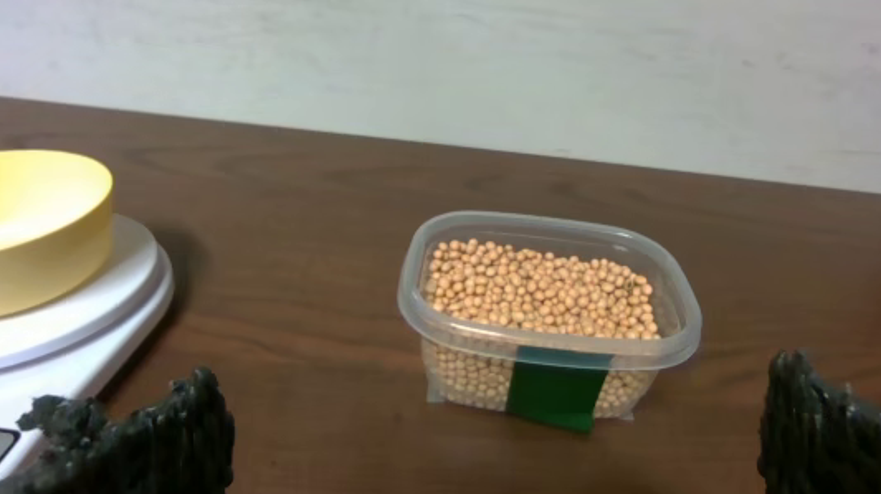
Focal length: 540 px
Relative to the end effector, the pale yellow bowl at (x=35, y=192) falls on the left.
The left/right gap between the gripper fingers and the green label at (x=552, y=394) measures three centimetres to the right.
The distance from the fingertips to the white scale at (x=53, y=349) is twenty-eight centimetres.
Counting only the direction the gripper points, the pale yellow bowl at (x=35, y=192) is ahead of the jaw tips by twenty-three centimetres.
